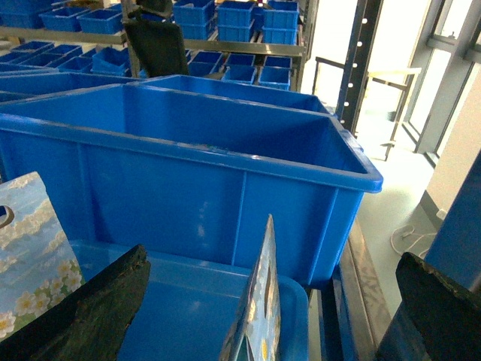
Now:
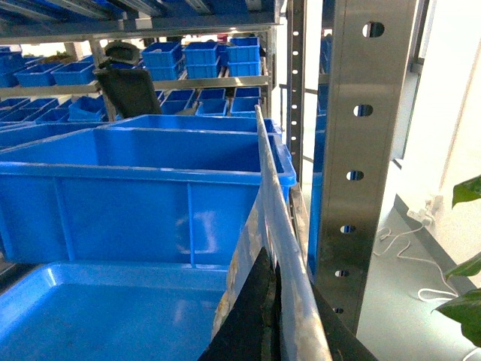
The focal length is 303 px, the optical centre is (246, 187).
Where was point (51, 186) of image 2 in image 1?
[74, 154]
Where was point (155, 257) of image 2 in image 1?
[188, 251]
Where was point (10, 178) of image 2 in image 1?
[26, 138]
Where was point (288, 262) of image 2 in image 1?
on the gripper
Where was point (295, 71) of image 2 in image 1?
[360, 43]
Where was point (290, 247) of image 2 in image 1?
moved
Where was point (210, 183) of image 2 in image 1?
[270, 174]
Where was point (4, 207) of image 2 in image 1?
[18, 171]
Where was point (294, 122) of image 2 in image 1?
[346, 103]
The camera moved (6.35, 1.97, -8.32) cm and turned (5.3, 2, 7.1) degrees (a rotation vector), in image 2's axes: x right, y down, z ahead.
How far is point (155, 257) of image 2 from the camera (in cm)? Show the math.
Match in image 1: (188, 251)
Lens distortion: small
Corrected for the turn = (188, 251) rotated by (-5.3, -2, -7.1) degrees = (186, 289)
Shift in y = 289 - 257 = 32 px
Pixels from centre = 289 - 187 = 102 px
Depth = (focal length · move down - pixels from centre · move ahead) / shift = (303 · 1.97 - 102 · (-8.32)) / 32 = (596.91 - (-848.64)) / 32 = 1445.55 / 32 = 45.2 cm
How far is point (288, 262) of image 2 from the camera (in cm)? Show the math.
Match in image 1: it moves with the camera, so can't triangulate
Estimated depth ≈ 8.2 cm
